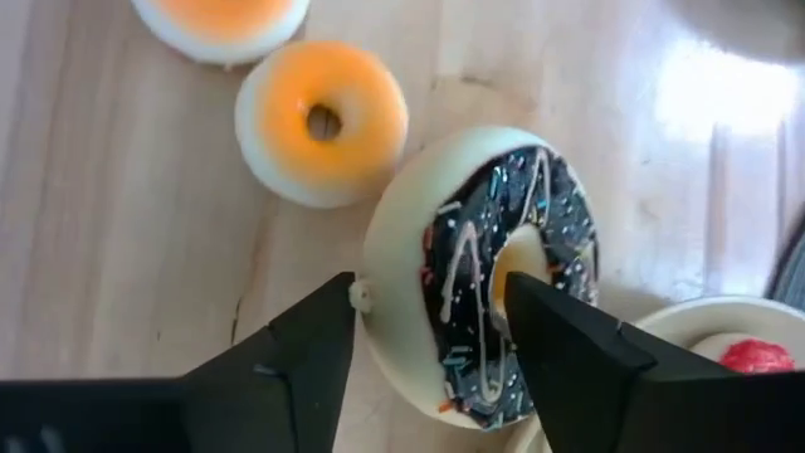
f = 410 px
the chocolate donut at (468,288) sideways correction	right by 0.7cm
the chocolate donut at (468,288) up/down offset (gripper frame)	up by 0.5cm
the chocolate donut at (468,288) camera depth	10.1cm
